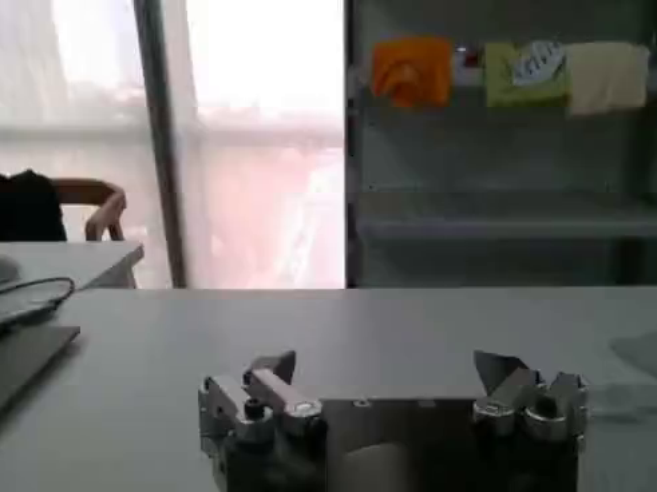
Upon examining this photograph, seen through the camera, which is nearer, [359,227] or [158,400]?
[158,400]

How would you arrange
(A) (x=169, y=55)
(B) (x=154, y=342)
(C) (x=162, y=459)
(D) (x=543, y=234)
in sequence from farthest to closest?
(A) (x=169, y=55), (D) (x=543, y=234), (B) (x=154, y=342), (C) (x=162, y=459)

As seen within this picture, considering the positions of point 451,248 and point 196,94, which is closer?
point 451,248

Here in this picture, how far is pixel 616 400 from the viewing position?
34.1cm

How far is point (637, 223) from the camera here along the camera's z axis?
42.06 inches

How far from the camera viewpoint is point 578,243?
142.3 cm

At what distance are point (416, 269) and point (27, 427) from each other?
125.5 centimetres

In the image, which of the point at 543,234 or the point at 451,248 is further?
the point at 451,248

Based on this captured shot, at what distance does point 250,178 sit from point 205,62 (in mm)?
426

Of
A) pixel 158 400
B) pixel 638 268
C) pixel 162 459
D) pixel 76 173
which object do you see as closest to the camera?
pixel 162 459

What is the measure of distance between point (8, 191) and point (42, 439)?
57.18 inches

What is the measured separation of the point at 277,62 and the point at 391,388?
1.406 m

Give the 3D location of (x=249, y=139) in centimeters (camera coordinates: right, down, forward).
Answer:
(-28.3, -38.5, 163.0)

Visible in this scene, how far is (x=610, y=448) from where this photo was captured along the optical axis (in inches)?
11.49

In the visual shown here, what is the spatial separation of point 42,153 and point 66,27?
464 millimetres

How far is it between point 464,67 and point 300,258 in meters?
0.959

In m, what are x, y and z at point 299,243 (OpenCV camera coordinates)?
(-0.110, -0.007, 1.719)

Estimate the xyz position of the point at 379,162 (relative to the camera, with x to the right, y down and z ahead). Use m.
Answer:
(0.165, -0.266, 1.406)

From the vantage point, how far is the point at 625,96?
0.974 meters

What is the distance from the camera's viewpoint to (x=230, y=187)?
169.4 centimetres

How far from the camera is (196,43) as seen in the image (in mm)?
1561

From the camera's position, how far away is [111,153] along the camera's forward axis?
1723mm

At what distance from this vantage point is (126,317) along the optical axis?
0.513 meters
